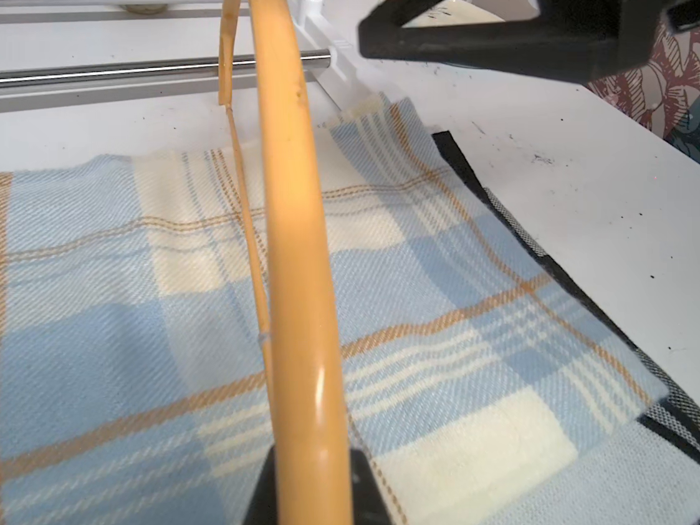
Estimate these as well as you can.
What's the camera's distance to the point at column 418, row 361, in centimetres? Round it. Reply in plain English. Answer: The camera is separated from the point at column 418, row 361 by 22cm.
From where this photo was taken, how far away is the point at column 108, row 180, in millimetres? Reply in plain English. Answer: The range from the camera to the point at column 108, row 180 is 243mm.
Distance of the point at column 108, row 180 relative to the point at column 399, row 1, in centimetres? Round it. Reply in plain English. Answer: A straight line from the point at column 399, row 1 to the point at column 108, row 180 would be 20cm long.
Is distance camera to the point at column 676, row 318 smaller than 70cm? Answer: yes
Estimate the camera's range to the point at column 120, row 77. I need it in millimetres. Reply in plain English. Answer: The z-distance from the camera to the point at column 120, row 77 is 324mm.
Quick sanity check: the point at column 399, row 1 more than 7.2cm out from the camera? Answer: yes
